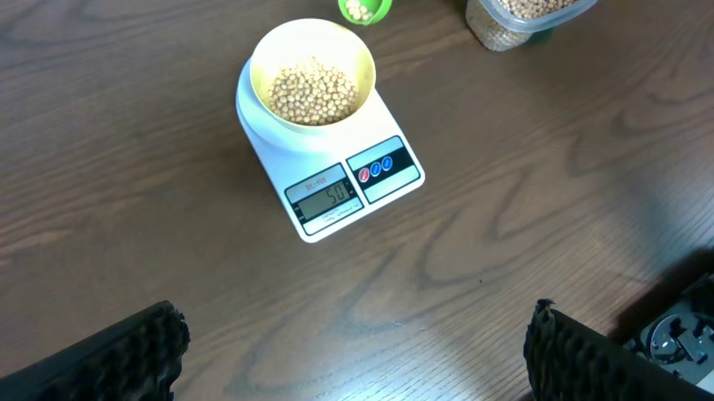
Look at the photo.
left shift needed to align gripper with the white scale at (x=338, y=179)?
Yep.
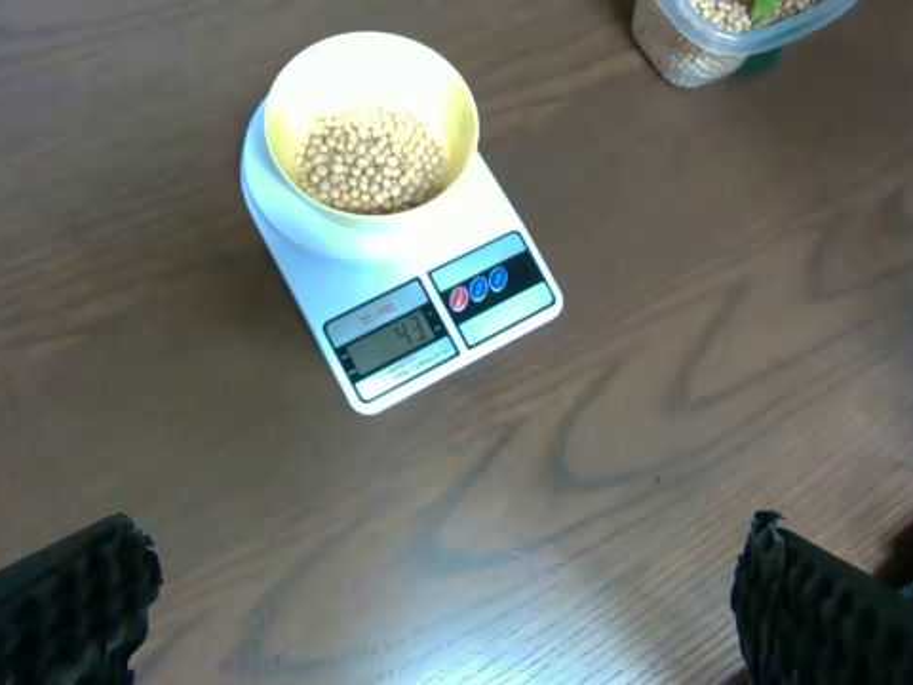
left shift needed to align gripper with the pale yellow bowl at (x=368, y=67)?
Yep.
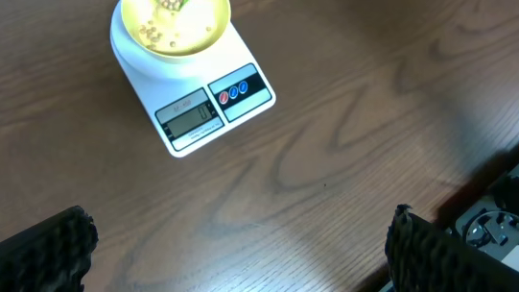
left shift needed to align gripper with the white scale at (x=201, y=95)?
Yep.
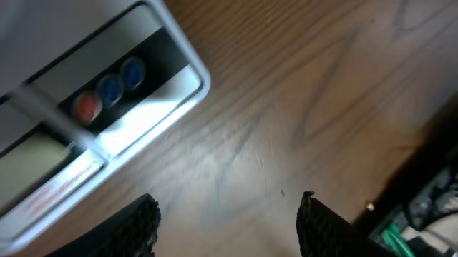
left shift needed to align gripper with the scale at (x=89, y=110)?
Yep.
